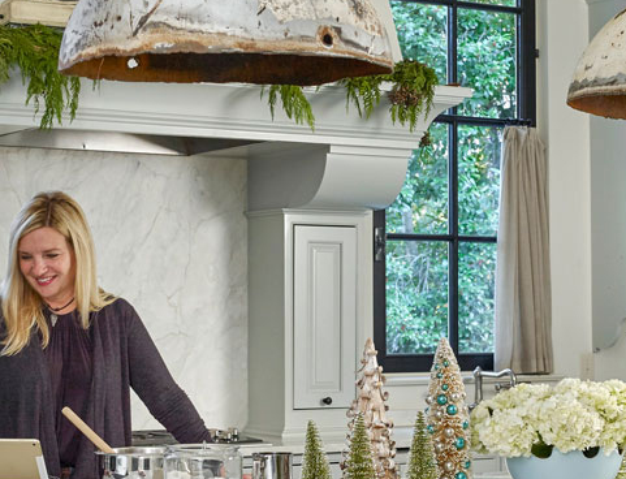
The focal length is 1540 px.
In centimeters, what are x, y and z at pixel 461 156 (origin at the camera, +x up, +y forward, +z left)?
(36, 682, -65)

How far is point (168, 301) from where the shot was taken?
19.4ft

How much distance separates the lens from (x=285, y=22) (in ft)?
9.06

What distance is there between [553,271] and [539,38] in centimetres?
104

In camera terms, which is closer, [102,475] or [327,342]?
[102,475]

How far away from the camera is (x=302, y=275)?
576 cm

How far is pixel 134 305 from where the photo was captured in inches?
232

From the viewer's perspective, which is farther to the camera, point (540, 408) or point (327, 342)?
point (327, 342)

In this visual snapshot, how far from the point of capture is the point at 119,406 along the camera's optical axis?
4.05 metres

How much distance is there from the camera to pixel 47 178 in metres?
5.65

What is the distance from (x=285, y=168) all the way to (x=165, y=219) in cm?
51

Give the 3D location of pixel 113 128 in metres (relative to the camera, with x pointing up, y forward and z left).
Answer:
(0.37, 5.19, 0.67)

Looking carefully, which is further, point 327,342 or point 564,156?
point 564,156

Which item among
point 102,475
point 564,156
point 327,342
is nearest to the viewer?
point 102,475

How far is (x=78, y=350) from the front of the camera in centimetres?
404

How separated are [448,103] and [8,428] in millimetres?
2488

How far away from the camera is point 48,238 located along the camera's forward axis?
3888 mm

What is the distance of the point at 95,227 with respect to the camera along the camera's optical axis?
5.73 metres

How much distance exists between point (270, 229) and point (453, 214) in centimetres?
117

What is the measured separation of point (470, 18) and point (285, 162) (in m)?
1.52

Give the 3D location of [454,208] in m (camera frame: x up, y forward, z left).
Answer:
(0.13, 6.76, -0.62)

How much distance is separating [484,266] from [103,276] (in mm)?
1876

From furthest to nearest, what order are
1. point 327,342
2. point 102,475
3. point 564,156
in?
point 564,156 > point 327,342 > point 102,475
